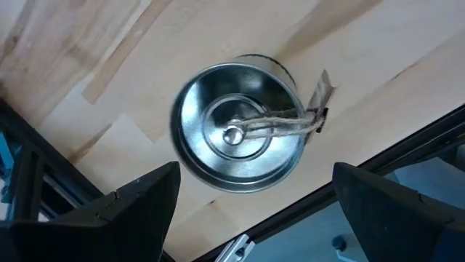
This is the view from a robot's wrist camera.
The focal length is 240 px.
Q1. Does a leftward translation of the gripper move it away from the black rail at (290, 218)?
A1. yes

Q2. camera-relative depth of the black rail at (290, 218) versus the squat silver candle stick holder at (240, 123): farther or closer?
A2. farther

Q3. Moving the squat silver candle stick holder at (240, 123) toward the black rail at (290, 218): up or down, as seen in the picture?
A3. down

